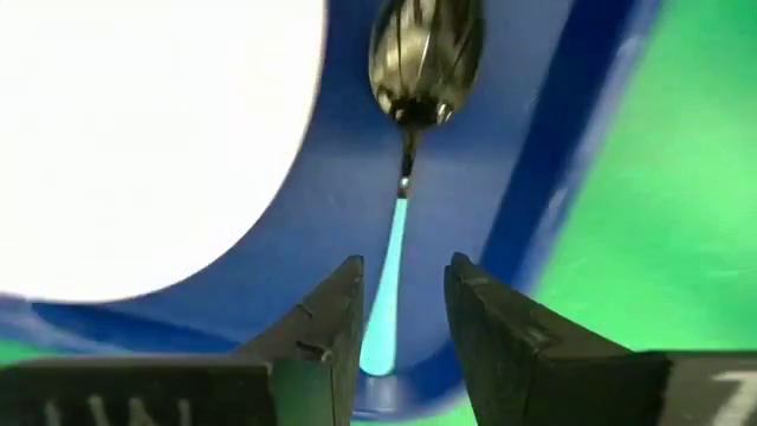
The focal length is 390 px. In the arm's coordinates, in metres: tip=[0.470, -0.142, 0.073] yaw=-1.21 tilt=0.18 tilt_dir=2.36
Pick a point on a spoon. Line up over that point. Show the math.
Spoon: pixel (427, 37)
Spot straight below the gripper: (426, 184)
Error right in the image ≈ -0.002 m
Error up in the image ≈ 0.062 m
Image right, in the arm's axes = (cos(yaw), sin(yaw)) = (cos(-1.21), sin(-1.21)) = (0.353, -0.936)
Image up, in the arm's axes = (-sin(yaw), cos(yaw)) = (0.936, 0.353)
Move = error right · image right + error up · image up = -0.002 · (0.353, -0.936) + 0.062 · (0.936, 0.353) = (0.057, 0.024) m
New position = tip + move = (0.470, -0.142) + (0.057, 0.024) = (0.527, -0.118) m
Distance to move = √(0.057² + 0.024²) = 0.062 m
Already lined up (within 0.02 m)? 0.062 ≥ 0.02, so no
